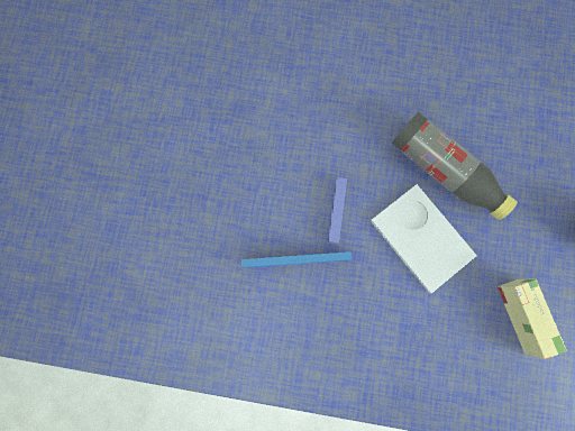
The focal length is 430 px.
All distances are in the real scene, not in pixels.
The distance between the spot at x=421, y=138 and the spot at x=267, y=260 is 23.1 centimeters.
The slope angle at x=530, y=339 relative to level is 89°.
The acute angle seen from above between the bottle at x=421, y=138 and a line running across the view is 41°.
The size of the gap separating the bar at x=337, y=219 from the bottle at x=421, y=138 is 7.1 centimeters.
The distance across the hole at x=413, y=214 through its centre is 3.7 centimeters.
